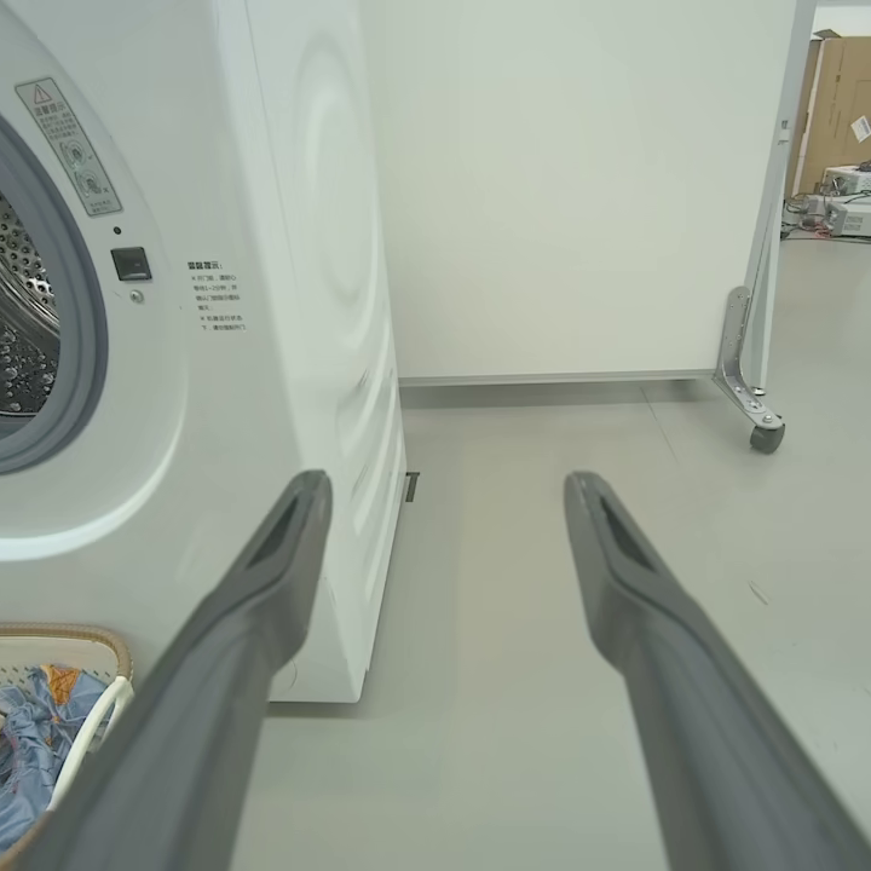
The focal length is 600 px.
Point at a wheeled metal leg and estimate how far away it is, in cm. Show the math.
Location: (739, 304)
Endpoints: (725, 310), (762, 453)
Apparent span = sqrt((762 - 725)**2 + (453 - 310)**2) = 148 px
Physical span ~ 25.3 cm
Depth = focal length * physical span / apparent span = 600 * 25.3 / 148 = 102.6 cm
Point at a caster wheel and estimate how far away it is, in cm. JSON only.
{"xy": [766, 437], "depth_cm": 95.5}
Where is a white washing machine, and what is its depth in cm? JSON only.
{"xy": [13, 318], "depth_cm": 69.6}
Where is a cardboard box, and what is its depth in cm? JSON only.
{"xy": [863, 68], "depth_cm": 230.8}
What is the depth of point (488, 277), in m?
1.001
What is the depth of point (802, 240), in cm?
207.7
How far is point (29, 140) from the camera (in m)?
0.347
